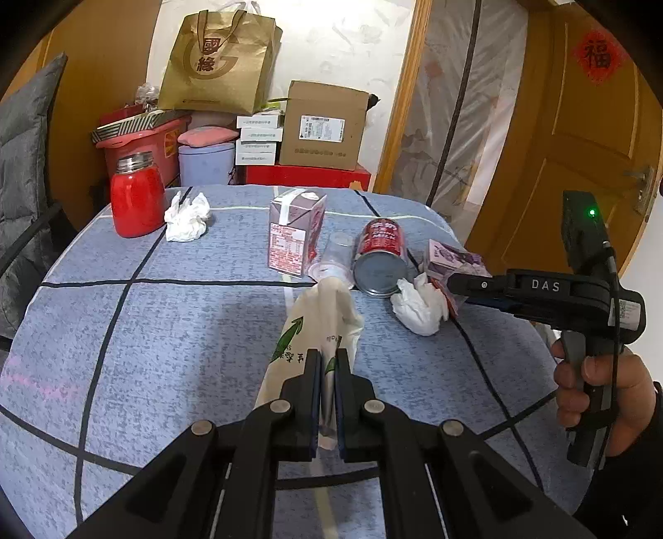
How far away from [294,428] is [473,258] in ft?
0.903

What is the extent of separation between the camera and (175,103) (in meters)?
0.470

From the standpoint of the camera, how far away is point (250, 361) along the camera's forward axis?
0.164m

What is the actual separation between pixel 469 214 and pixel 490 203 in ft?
0.565

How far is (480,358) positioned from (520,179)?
1.350 metres

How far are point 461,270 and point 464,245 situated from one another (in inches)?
61.54

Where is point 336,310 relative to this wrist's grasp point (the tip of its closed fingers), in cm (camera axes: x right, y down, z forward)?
(0.5, -2.3, 0.7)

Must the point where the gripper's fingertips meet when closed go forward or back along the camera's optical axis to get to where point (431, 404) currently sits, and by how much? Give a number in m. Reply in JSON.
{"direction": "forward", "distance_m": 0.029}

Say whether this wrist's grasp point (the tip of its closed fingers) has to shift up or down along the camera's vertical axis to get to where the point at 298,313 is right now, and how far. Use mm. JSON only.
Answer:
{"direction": "up", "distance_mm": 21}

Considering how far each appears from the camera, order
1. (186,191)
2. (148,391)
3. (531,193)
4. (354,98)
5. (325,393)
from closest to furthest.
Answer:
(325,393) < (148,391) < (186,191) < (354,98) < (531,193)

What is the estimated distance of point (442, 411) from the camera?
155 millimetres

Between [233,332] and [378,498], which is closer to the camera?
[378,498]

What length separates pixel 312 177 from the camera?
734mm

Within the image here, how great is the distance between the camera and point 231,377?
0.498 ft

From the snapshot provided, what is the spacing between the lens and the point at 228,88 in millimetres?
477

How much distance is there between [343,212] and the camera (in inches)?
14.97

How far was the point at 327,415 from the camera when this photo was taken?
0.094 metres

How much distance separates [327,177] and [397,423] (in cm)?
78.5

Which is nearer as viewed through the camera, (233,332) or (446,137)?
(233,332)

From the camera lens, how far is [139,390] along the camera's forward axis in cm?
12.6

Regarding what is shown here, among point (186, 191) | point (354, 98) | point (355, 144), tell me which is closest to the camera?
point (186, 191)

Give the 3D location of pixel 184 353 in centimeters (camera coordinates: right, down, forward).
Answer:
(-10.2, 4.5, 15.6)

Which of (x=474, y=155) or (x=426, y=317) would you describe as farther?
(x=474, y=155)

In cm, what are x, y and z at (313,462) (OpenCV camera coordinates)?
(-0.8, 9.7, 12.0)

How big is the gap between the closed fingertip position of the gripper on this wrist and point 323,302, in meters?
0.031

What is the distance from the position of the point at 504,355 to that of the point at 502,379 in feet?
0.105

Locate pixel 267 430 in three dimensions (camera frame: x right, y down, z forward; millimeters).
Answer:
(-17, 39, 61)
